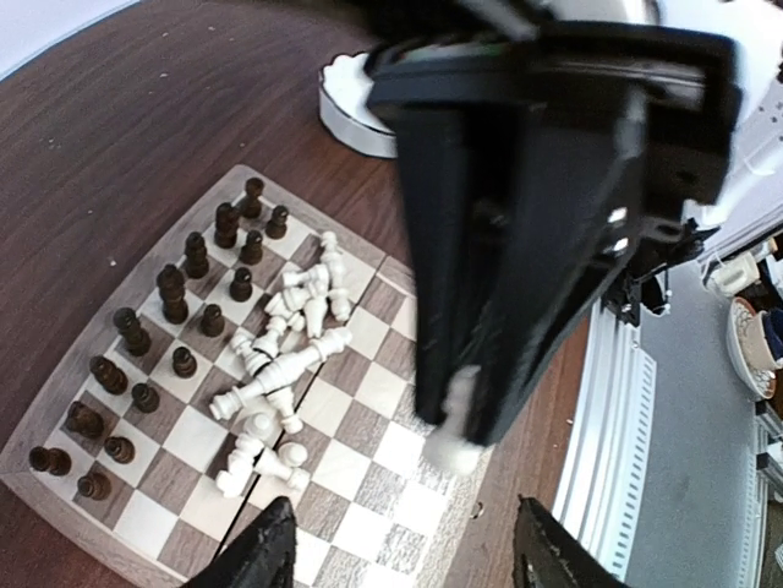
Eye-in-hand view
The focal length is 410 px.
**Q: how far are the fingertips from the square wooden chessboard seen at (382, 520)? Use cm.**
Roughly 17.0 centimeters

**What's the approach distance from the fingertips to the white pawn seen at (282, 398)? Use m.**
Roughly 0.126 meters

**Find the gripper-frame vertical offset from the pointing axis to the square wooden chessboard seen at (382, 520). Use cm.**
13.7 centimeters down

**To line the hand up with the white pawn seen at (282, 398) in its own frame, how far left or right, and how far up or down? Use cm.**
7.4 centimeters left and 5.8 centimeters down

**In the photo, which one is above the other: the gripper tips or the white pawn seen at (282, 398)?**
The white pawn seen at (282, 398)

